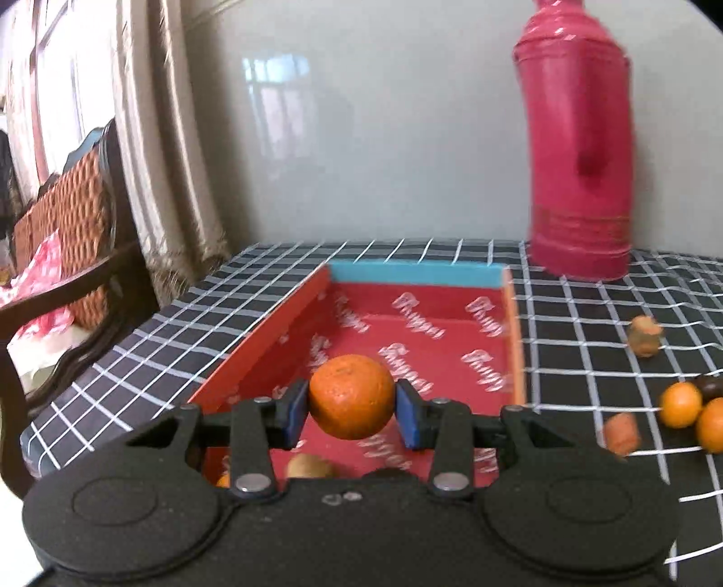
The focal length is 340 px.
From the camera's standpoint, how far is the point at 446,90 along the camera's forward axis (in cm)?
40.6

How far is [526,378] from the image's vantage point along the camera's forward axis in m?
0.222

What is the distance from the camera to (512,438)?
7.5cm

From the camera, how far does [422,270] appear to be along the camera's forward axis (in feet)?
0.943

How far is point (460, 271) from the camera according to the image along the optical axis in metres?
0.273

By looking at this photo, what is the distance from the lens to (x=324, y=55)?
43.8 cm

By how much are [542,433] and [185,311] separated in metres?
0.431

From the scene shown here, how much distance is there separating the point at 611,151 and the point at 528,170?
0.173 m

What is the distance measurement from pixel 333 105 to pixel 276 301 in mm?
339

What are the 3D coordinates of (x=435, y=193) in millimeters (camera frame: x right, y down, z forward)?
(126, -176, 490)

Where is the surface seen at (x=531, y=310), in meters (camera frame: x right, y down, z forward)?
(0.173, 0.003, 0.296)

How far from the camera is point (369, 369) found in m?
0.136

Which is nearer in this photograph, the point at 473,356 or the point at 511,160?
the point at 473,356

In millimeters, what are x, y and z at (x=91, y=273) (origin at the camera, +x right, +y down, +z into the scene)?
(-524, -66, 518)

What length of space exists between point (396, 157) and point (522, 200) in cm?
20.4

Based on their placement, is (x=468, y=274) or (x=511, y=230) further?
(x=511, y=230)

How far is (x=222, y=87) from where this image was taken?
1.718 ft

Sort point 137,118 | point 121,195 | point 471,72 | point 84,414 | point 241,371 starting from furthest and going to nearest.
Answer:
point 121,195
point 137,118
point 471,72
point 84,414
point 241,371

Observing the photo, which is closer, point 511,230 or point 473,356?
point 473,356

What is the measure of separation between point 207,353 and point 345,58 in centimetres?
47.8

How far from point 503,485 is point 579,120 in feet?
1.112

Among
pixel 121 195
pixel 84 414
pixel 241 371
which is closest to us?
pixel 241 371

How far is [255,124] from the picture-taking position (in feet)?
1.781
